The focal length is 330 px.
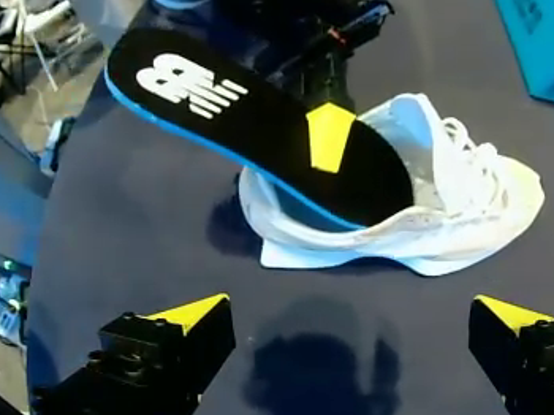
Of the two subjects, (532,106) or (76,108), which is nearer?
(532,106)

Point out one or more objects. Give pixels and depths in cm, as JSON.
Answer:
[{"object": "insole", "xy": [254, 124], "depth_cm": 18.1}, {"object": "shoe", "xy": [418, 209], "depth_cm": 20.6}]

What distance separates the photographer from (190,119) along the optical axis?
0.518 feet

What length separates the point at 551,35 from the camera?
27.2cm

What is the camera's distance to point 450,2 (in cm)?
41.8

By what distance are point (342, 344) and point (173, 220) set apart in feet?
0.684

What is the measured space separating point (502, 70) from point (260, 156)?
403 millimetres

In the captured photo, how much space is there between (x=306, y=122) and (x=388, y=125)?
0.070 meters

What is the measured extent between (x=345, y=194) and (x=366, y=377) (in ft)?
0.587

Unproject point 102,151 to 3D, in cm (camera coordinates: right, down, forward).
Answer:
(-23.2, -6.6, 38.9)

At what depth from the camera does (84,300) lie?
327 millimetres

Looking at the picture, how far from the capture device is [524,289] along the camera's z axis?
267mm

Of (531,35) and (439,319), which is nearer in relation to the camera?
(439,319)

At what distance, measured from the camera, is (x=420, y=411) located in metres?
0.248

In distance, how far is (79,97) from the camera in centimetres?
149.0

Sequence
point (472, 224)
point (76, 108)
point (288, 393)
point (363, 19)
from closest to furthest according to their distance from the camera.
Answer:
1. point (363, 19)
2. point (472, 224)
3. point (288, 393)
4. point (76, 108)

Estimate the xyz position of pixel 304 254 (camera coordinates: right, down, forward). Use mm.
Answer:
(24, 42, 296)

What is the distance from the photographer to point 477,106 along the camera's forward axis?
345 millimetres
